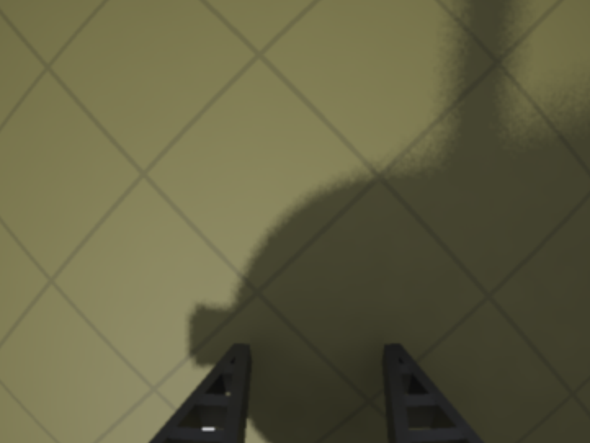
How far does pixel (51, 254) lie from the point of view of this shot in metres? Tell me briefly. -> Roughly 0.144 m.
the depth at pixel (121, 129) in metres? Tell me briefly. -> 0.138 m, roughly.
Depth of pixel (530, 123) from the viewer in metres? Tell me briefly. -> It's about 0.129 m away.
How far is pixel (51, 254) away from pixel (468, 295) in metres? Tell me briefly. -> ~0.122 m
What depth does the camera see pixel (468, 295) at in metres? Tell me briefly. -> The camera is 0.136 m from pixel (468, 295).
Checking: how far is pixel (41, 295) from pixel (46, 237) in metres? Tell me briefly. -> Approximately 0.018 m.
Depth of pixel (10, 118) from the viewer in metres? Tell me briefly. -> It's 0.140 m away.
Between pixel (530, 123) and pixel (10, 118), what's the distance in metres? Tell me briefly. -> I'd say 0.151 m.
